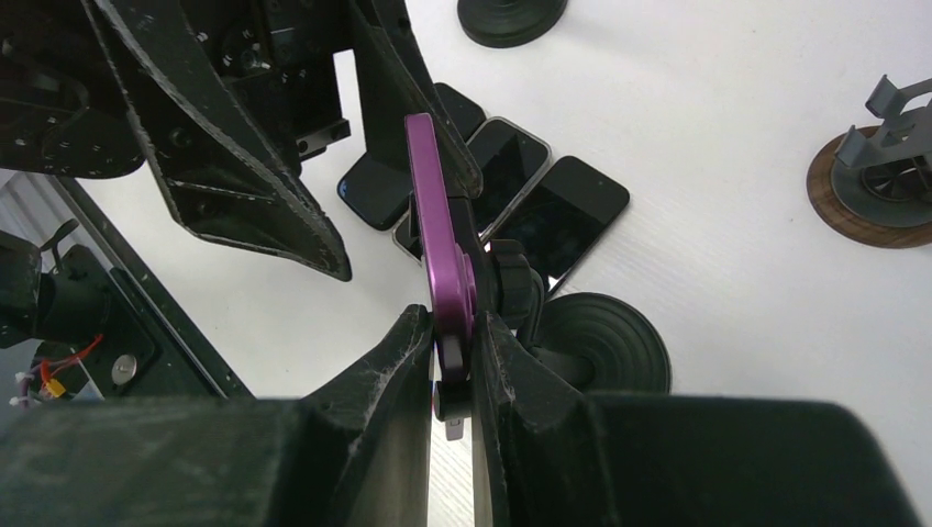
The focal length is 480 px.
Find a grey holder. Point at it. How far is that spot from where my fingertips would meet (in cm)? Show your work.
Where the fingertips would meet: pixel (454, 319), depth ≈ 14.9 cm
Grey holder: pixel (901, 194), depth ≈ 32.0 cm
Ahead = object depth − fingertip depth = 32.0 − 14.9 = 17.1 cm
Right of the fingertips ≈ 30.2 cm
Down from the fingertips ≈ -6.4 cm
Straight-line distance = √(ahead² + right² + down²) = √(17.1² + 30.2² + (-6.4)²) = 35.3 cm
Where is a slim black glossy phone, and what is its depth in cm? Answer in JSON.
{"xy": [509, 153], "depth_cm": 41.9}
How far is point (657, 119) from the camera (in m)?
0.40
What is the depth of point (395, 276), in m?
0.42
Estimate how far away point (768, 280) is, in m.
0.34
